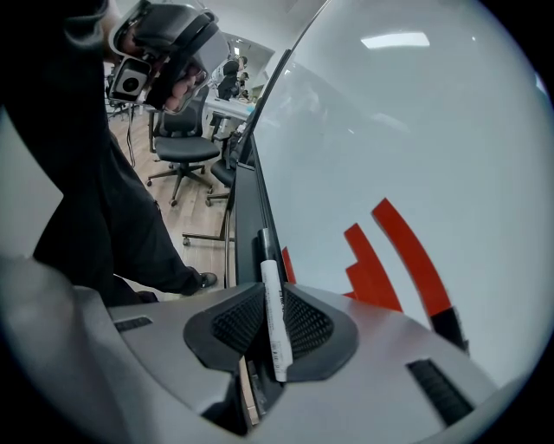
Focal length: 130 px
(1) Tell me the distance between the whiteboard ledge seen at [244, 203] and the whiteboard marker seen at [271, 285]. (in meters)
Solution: Straight line: 0.117 meters.
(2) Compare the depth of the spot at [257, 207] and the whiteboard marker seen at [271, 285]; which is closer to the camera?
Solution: The whiteboard marker seen at [271, 285], I think.
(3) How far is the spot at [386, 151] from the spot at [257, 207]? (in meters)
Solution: Looks like 0.161 meters.
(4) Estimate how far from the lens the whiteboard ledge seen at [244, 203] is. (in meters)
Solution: 0.182 meters, roughly.
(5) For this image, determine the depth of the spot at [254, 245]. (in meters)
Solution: 0.146 meters.
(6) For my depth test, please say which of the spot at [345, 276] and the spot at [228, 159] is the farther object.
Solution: The spot at [228, 159], it's more distant.
